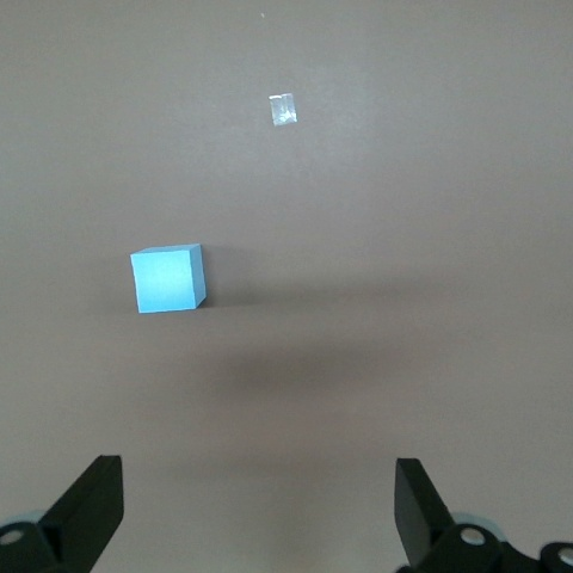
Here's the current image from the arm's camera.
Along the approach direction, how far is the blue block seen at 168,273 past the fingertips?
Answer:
around 28.7 cm
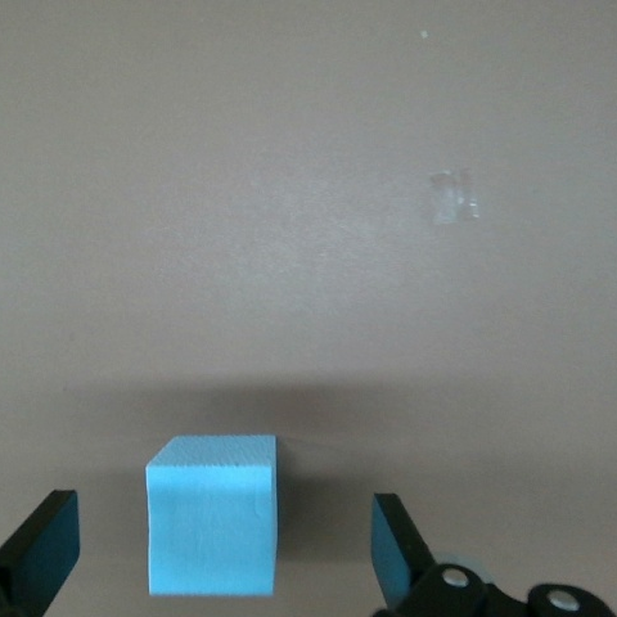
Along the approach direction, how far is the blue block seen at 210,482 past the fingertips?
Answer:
around 3.8 cm
